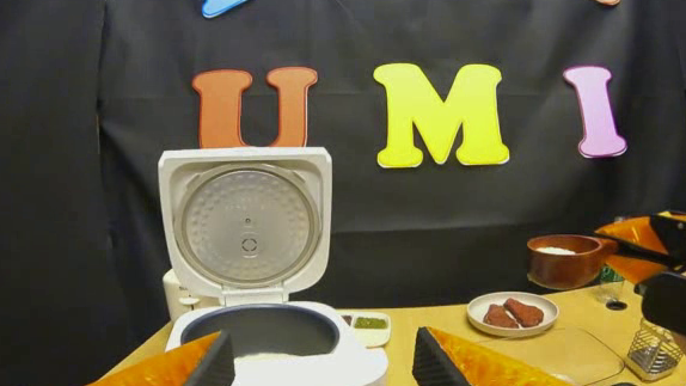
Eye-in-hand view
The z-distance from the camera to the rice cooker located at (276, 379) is 0.30 m.
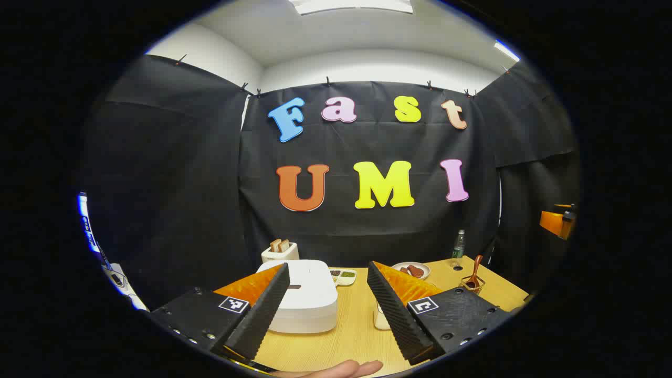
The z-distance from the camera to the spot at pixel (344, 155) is 0.98 m.
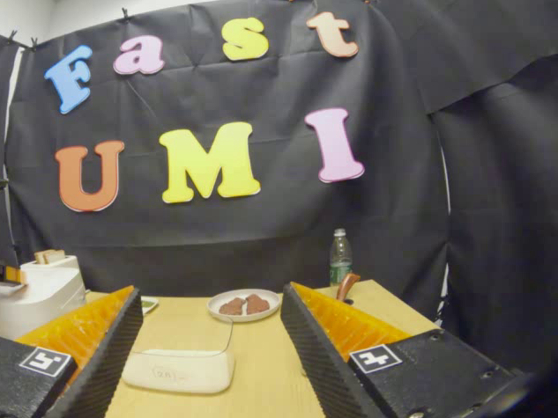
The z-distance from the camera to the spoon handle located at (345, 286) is 0.50 m.
